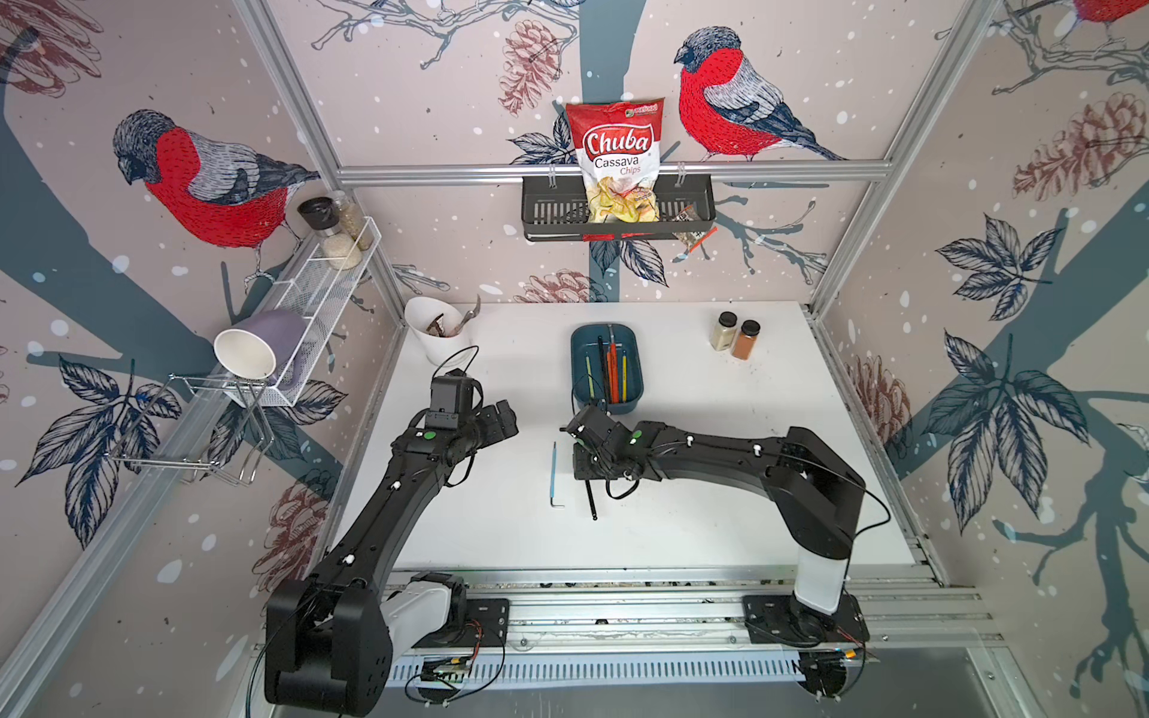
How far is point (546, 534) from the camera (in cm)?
86.1
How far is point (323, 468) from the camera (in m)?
0.925
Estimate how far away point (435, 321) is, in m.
1.054
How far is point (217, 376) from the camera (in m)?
0.644
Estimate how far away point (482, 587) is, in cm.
81.1
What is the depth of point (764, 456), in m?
0.515
